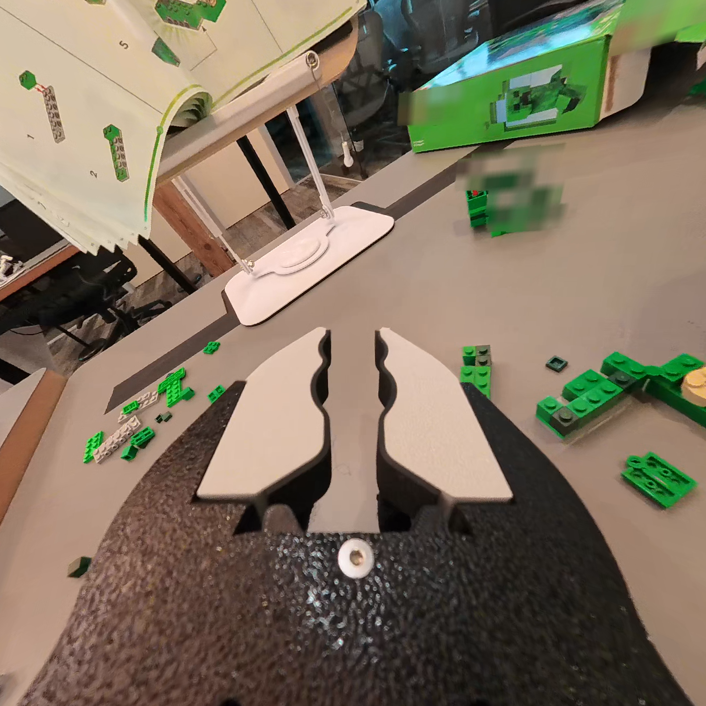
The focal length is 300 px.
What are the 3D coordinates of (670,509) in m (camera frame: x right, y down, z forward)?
(0.124, 0.061, 0.116)

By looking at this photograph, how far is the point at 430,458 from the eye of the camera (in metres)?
0.07

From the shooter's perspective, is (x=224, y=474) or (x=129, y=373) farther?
(x=129, y=373)

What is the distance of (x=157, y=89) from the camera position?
21.0 centimetres

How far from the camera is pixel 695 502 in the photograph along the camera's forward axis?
114 millimetres

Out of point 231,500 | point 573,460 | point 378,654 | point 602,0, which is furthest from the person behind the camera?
point 602,0

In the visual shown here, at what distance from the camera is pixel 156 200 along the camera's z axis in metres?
1.94

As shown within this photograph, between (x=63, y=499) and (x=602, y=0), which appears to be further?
(x=602, y=0)

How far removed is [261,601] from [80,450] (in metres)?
0.39

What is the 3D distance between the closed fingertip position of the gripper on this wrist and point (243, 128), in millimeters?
273

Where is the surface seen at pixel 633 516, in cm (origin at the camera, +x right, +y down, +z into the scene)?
(11.2, 6.5, 11.9)

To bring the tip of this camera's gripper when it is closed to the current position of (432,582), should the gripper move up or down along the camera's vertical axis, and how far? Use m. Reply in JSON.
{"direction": "down", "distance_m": 0.045}

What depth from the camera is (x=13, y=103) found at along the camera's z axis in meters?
0.22

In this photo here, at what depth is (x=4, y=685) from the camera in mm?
175

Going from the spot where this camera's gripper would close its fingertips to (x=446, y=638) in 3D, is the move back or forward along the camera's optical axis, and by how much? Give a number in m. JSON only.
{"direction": "back", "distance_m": 0.103}

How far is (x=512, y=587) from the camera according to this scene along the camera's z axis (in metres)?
0.05

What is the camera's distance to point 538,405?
14.5 cm

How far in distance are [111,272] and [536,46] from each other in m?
2.38

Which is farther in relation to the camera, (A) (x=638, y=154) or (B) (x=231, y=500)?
(A) (x=638, y=154)

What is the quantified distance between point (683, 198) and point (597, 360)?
6.41 inches

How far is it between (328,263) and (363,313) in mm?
117

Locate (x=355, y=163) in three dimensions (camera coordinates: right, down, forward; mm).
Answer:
(24, -1934, 3022)

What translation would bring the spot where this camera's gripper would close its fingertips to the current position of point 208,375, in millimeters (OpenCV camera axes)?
(-151, 32, 165)

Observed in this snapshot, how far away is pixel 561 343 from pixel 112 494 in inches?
14.00

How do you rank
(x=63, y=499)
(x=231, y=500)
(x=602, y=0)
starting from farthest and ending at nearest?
(x=602, y=0), (x=63, y=499), (x=231, y=500)

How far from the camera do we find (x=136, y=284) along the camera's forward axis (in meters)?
3.33

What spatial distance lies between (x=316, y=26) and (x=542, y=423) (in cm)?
38.5
